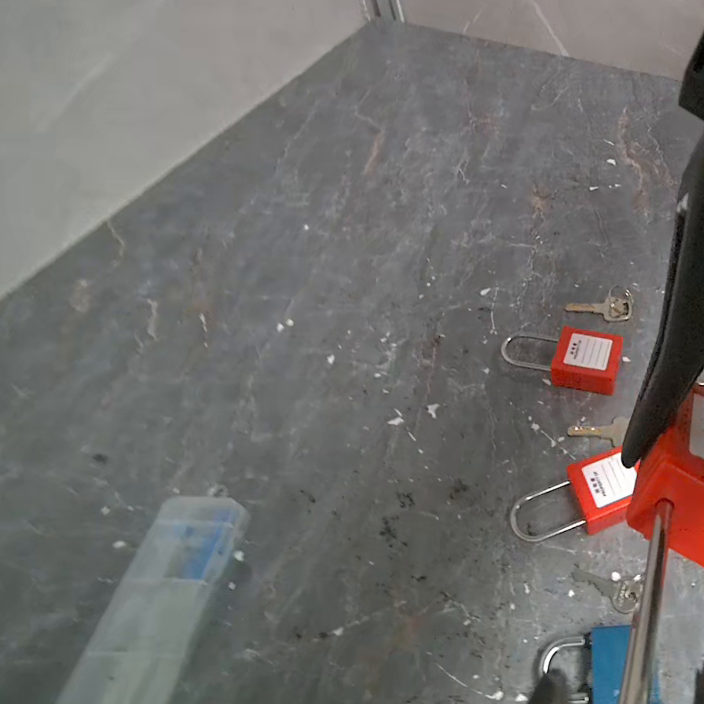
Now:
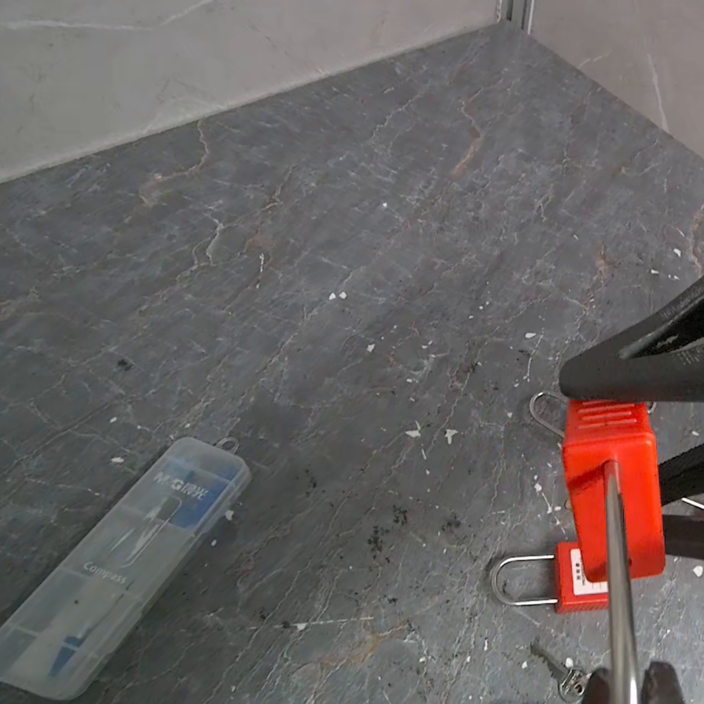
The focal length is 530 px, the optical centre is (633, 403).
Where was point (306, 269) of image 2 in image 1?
[247, 312]
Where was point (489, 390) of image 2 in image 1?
[460, 356]
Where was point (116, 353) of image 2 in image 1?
[90, 451]
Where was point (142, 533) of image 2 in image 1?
[156, 596]
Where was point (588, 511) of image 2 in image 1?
moved
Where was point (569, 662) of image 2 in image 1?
[615, 576]
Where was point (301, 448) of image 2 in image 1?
[290, 472]
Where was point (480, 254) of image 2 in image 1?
[413, 236]
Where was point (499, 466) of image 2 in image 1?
[489, 421]
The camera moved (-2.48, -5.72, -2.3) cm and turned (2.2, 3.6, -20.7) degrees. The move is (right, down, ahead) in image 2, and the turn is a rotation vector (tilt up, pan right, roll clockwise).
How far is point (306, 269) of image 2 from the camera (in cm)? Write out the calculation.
In image 1: (247, 312)
Lens distortion: small, but non-square pixels can throw off triangulation
Estimated depth ≈ 41.5 cm
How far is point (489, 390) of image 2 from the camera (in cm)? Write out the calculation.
In image 1: (460, 356)
Lens distortion: small
Corrected for the turn = (460, 356) rotated by (-2.2, -3.6, 20.7) degrees = (449, 310)
Parallax in y = 310 - 390 = -80 px
Pixels from centre = 310 - 403 = -93 px
Depth = (focal length × move down - pixels from centre × move ahead) / parallax = (530 × (-5.72) - (-93) × (-2.3)) / (-80) = (-3031.6 - 213.9) / (-80) = -3245.5 / (-80) = 40.6 cm
